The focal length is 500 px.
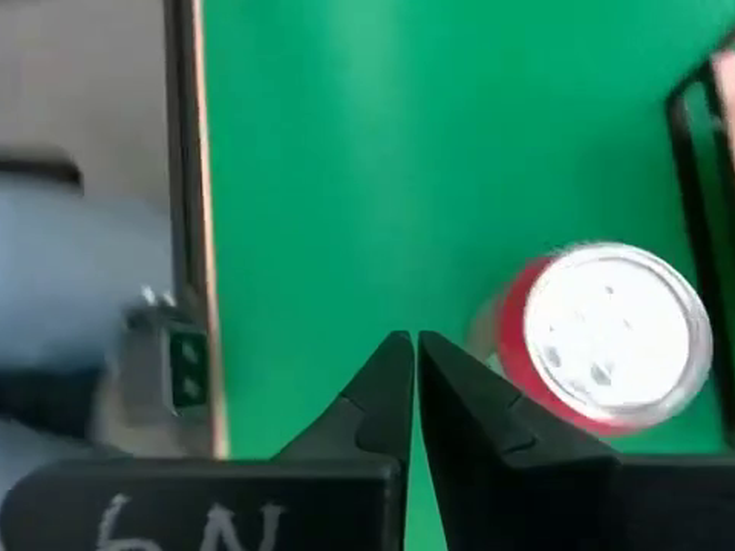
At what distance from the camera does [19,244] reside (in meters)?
0.32

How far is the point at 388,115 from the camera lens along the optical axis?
300 mm

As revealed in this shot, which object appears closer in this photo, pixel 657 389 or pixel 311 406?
pixel 657 389

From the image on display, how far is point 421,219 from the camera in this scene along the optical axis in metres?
0.29

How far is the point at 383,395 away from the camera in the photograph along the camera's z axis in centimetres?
7.4

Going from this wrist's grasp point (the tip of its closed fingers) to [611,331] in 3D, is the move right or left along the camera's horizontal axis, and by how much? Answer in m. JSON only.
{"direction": "right", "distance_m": 0.064}

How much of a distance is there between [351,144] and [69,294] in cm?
19.6

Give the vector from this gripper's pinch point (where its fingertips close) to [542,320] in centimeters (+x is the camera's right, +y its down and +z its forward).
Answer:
(4.3, -0.4, 4.7)

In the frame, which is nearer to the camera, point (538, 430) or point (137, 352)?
point (538, 430)

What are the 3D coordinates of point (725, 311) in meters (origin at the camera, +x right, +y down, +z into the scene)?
(0.191, 0.019, 0.260)

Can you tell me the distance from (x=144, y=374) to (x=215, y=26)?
226mm

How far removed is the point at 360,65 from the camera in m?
0.31

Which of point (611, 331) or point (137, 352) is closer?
point (611, 331)

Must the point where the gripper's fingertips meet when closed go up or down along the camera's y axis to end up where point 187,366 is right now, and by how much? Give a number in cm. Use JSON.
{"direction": "down", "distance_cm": 2.8}

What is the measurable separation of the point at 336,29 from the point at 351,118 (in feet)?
0.20

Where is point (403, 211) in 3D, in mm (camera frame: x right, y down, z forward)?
(21, -37, 290)

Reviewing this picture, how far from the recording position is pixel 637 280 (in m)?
0.15

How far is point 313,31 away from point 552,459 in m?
0.32

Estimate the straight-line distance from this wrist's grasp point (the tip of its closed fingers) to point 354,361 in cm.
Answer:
17.4

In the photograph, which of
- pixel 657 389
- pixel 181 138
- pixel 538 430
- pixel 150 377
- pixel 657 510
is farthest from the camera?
pixel 181 138

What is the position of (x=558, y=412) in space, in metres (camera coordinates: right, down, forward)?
(0.059, 0.042, 0.153)

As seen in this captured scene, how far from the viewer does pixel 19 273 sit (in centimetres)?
31.5

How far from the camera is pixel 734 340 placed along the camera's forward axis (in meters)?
0.26

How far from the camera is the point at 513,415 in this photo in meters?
0.07

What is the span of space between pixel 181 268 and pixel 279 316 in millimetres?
67

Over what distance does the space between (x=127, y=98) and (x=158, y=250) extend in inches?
4.21

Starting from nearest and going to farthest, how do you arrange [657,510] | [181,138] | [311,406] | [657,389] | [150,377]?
[657,510]
[657,389]
[150,377]
[311,406]
[181,138]
